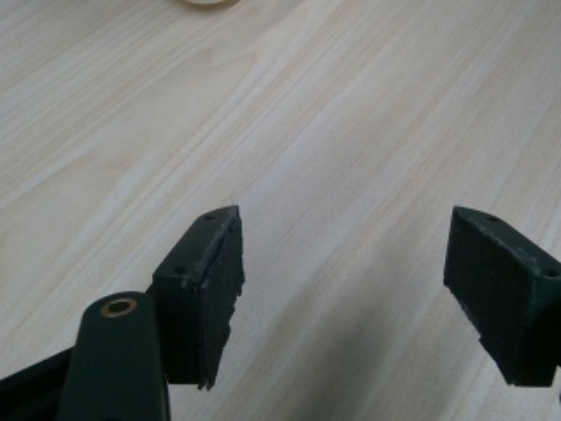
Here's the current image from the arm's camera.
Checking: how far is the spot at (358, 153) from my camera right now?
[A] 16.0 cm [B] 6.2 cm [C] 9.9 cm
A
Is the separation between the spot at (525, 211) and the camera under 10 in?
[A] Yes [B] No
A
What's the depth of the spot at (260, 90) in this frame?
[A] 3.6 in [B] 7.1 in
B
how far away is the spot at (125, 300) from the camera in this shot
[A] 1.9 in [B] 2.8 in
B
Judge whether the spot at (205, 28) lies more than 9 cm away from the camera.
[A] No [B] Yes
B
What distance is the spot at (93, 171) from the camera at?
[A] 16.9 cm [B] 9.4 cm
A
